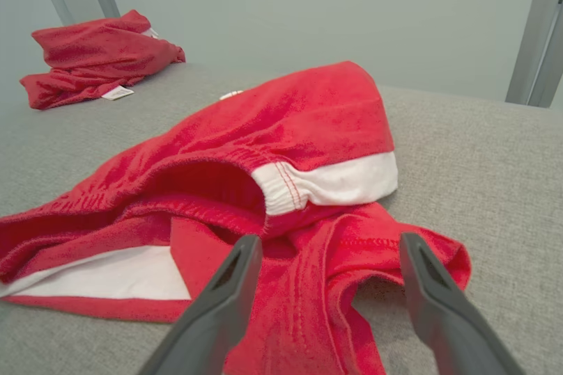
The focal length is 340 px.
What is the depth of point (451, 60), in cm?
59.2
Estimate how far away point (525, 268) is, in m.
0.17
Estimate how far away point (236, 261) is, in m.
0.10
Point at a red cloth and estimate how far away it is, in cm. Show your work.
Location: (102, 55)
Edge pixels: (92, 20), (107, 91)
Span in the image = √((107 − 92)² + (91 − 20)²) = 73 px
Physical span ≈ 7.9 cm
Depth = focal length × physical span ÷ span in the image = 340 × 7.9 ÷ 73 = 36.8 cm
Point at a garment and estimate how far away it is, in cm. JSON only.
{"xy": [272, 166], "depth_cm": 16.2}
